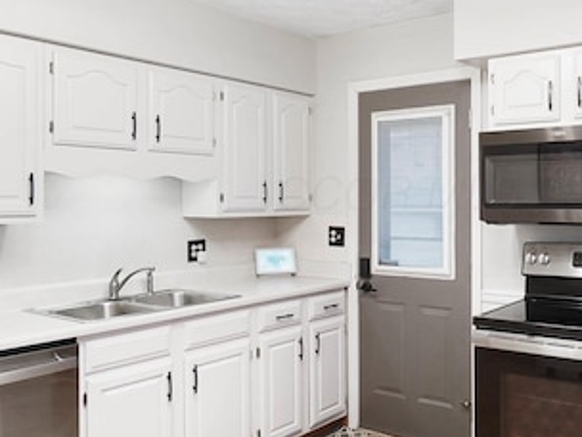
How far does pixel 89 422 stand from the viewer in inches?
105

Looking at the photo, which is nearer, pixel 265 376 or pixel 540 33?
pixel 540 33

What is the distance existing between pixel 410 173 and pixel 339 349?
113cm

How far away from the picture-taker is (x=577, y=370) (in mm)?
2315

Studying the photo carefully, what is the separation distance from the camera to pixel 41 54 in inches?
111

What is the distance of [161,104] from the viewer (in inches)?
129

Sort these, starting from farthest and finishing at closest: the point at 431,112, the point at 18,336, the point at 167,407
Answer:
the point at 431,112 > the point at 167,407 > the point at 18,336

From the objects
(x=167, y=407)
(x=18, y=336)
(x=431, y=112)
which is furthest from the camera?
(x=431, y=112)

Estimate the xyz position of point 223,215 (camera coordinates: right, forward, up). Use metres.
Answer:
(-0.35, 3.61, 0.02)

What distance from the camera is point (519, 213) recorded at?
2.68 metres

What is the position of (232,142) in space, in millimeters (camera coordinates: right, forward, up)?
(-305, 3617, 422)

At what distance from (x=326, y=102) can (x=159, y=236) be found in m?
1.31

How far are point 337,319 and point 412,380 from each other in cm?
56

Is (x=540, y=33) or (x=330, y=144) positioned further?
(x=330, y=144)

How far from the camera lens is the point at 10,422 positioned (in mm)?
2434

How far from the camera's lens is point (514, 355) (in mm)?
2502

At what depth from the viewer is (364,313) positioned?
151 inches

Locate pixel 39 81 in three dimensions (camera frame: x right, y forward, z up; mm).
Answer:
(-1015, 2822, 570)

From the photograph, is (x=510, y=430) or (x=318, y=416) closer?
(x=510, y=430)

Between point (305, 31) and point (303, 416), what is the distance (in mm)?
2245

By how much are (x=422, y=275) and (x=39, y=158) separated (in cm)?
198

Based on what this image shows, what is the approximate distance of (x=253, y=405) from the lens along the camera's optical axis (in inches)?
130

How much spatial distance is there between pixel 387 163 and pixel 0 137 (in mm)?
1968
